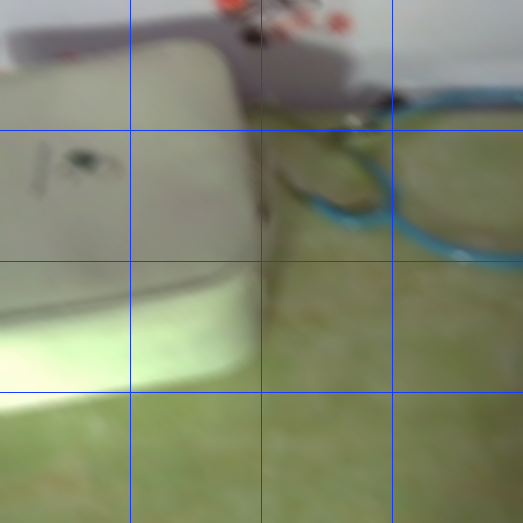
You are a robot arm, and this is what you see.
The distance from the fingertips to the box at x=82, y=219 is thirty-two centimetres.
